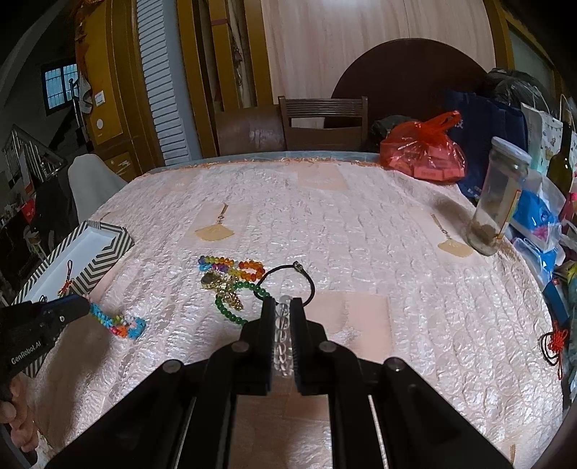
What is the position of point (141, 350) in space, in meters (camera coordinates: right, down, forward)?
(-0.151, 0.113, 0.189)

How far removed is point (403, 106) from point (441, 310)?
1066mm

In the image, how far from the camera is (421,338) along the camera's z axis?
6.79 inches

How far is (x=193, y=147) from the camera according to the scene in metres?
1.150

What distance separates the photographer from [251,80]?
877 millimetres

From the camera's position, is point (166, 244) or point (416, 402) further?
point (166, 244)

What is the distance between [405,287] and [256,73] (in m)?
1.070

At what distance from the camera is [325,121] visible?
102.7 centimetres

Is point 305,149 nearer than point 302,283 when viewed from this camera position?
No

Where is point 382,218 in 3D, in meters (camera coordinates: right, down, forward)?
(0.168, -0.047, 0.329)

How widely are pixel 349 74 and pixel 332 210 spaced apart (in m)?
0.938

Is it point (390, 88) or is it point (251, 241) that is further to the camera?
point (390, 88)

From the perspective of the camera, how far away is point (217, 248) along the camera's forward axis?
0.311 metres

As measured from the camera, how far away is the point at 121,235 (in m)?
0.310

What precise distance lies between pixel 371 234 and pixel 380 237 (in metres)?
0.015

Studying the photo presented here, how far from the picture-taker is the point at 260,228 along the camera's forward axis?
0.337 meters

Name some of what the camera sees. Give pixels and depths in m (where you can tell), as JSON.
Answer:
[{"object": "red knot charm", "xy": [555, 346]}, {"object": "wooden chair", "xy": [325, 123], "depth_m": 1.031}, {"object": "glass jar", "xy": [501, 195]}, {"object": "red plastic bag", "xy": [422, 148], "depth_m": 0.391}, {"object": "pink textured cloth", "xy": [361, 253], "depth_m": 0.275}, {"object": "clear bead bracelet", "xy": [283, 343]}]

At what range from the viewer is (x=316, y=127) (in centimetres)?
102.5
